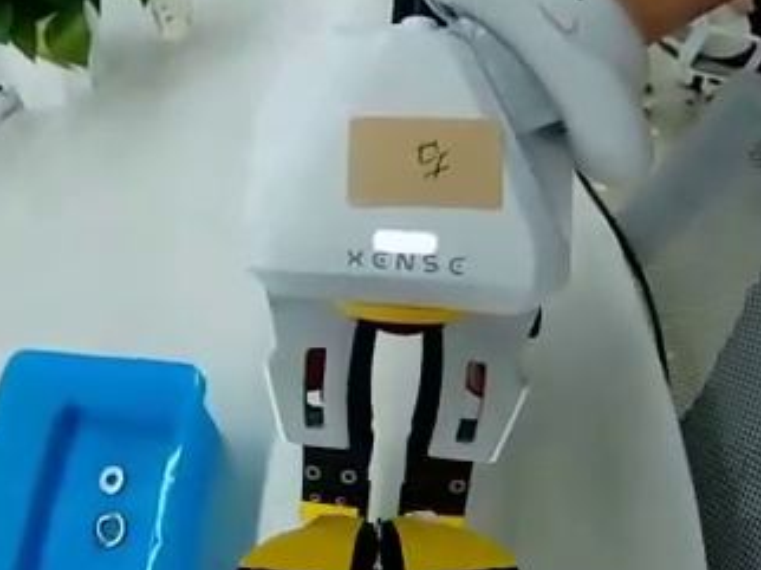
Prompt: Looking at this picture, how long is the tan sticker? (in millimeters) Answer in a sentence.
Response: It's about 26 mm long.

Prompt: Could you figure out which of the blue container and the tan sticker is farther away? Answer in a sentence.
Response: It would be the blue container.

